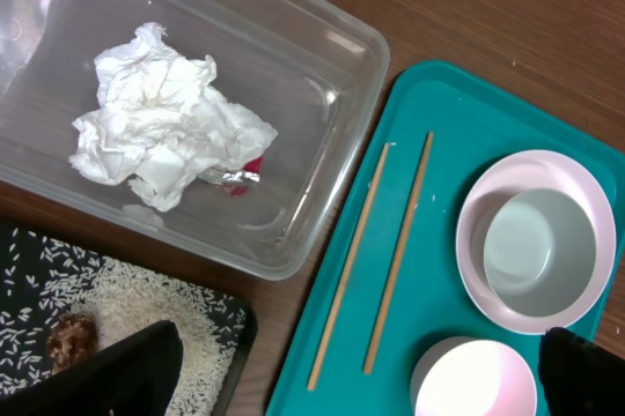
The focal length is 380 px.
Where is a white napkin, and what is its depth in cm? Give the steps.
Location: (167, 131)
Opposite edges: (94, 181), (215, 73)
Span in pixels = √((215 - 94)² + (181 - 73)²) = 162 px
Actual span ≈ 11.5 cm
Depth = focal length × actual span / span in pixels = 380 × 11.5 / 162 = 27.0 cm
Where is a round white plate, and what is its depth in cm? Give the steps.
Location: (531, 169)
Opposite edges: (535, 150), (535, 333)
Span in pixels = 333 - 150 = 183 px
Actual span ≈ 18.6 cm
Depth = focal length × actual span / span in pixels = 380 × 18.6 / 183 = 38.6 cm
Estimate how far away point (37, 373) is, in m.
0.291
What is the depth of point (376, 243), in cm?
35.8
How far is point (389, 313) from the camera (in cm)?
36.0
